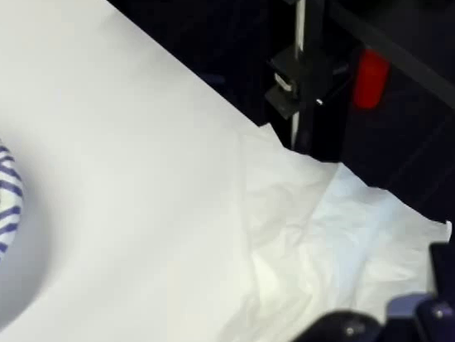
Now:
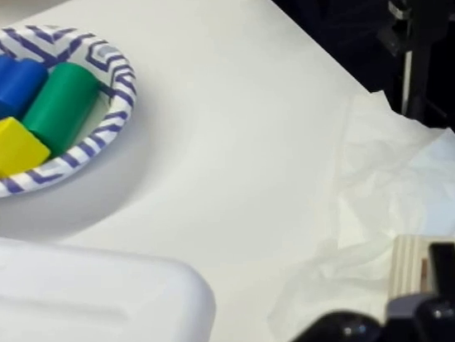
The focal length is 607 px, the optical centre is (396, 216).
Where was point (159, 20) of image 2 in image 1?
[6, 59]
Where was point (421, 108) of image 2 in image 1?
[309, 140]
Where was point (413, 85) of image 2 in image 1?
[301, 128]
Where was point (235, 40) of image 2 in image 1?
[101, 78]
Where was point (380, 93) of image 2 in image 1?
[268, 128]
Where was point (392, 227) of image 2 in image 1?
[308, 284]
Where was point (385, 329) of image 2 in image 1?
on the gripper
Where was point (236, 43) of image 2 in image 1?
[103, 81]
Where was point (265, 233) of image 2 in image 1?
[188, 299]
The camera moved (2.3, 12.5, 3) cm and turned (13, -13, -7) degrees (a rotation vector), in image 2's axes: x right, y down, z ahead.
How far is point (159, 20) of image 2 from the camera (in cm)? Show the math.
Same point in image 1: (6, 59)
Lens distortion: small
With the camera's turn undone = (6, 59) rotated by (-13, 13, 7) degrees = (199, 177)
Disparity in y = 177 - 20 = 157 px
Pixels from centre = 177 - 216 = -39 px
Depth = (focal length · move down - pixels from centre · move ahead) / disparity = (607 · 12.5 - (-39) · 3) / 157 = (7587.5 - (-117)) / 157 = 7704.5 / 157 = 49.1 cm
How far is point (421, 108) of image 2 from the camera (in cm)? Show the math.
Same point in image 1: (309, 140)
Lens distortion: small
With the camera's turn undone = (309, 140) rotated by (-13, 13, 7) degrees = (449, 277)
Disparity in y = 277 - 108 = 169 px
Pixels from centre = 277 - 216 = 61 px
Depth = (focal length · move down - pixels from centre · move ahead) / disparity = (607 · 12.5 - 61 · 3) / 169 = (7587.5 - 183) / 169 = 7404.5 / 169 = 43.8 cm
